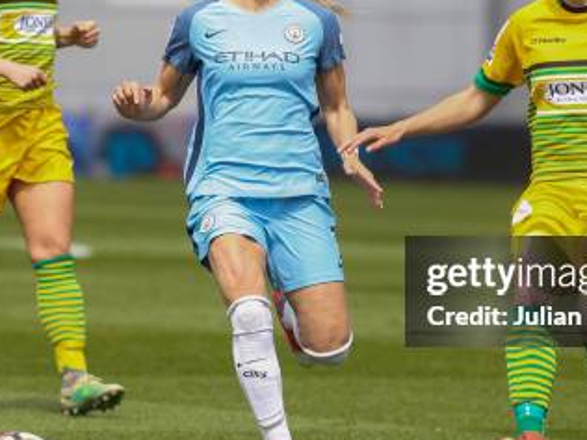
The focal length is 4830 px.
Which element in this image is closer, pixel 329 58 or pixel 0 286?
pixel 329 58

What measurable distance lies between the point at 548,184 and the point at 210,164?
156 centimetres

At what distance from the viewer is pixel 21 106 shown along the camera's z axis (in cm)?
2137

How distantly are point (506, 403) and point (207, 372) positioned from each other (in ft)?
8.57

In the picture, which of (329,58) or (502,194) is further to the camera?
(502,194)

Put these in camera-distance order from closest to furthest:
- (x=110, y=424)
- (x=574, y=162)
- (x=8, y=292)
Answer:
(x=574, y=162), (x=110, y=424), (x=8, y=292)

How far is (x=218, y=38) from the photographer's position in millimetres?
17791

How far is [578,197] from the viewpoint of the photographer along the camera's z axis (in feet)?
54.2

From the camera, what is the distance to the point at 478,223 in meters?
49.6

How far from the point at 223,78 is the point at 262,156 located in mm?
356

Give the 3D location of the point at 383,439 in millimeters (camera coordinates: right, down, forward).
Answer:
(363, 883, 19463)

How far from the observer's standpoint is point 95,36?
69.9 feet

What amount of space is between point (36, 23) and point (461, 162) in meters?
51.1

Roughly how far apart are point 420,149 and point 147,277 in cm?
3713

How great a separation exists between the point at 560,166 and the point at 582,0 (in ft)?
1.99

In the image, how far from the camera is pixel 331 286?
17.6 metres

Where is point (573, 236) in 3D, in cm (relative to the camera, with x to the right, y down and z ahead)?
(95, 6, 1641)

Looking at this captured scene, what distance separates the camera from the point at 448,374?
2498 cm

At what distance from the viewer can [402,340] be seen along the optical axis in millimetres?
28258

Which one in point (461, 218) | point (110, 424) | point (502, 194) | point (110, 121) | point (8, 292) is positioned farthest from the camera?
point (110, 121)

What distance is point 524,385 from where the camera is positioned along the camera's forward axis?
16.1 meters

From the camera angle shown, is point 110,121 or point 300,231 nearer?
point 300,231

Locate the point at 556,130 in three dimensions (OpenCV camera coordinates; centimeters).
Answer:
(91, -31, 1668)
